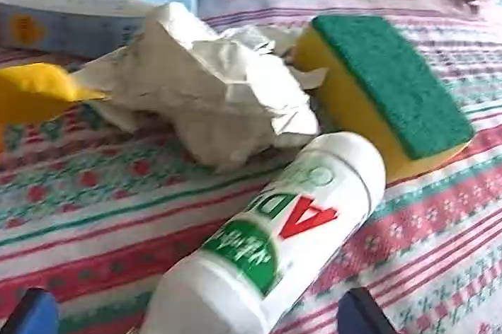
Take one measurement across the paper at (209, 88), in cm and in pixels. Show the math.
Real size ≈ 9.5 cm
Opposite edges: (96, 59), (315, 117)
Size in the image = sqrt((315 - 96)^2 + (117 - 59)^2) = 227 px
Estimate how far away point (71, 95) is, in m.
0.137
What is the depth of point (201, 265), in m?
0.124
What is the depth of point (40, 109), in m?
0.139
